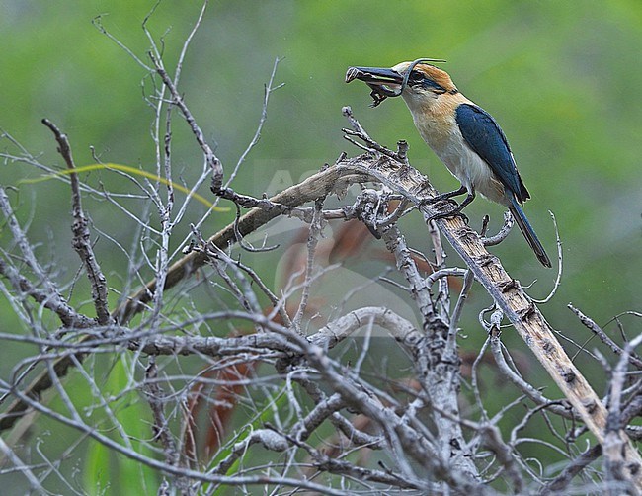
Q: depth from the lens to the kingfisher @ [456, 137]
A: About 30.8 inches
